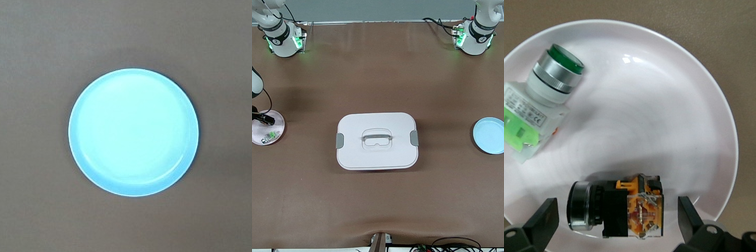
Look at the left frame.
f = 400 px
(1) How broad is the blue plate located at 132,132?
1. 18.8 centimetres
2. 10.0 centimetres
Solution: 1. 18.8 centimetres
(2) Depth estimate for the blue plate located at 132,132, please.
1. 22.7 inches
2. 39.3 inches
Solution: 1. 22.7 inches
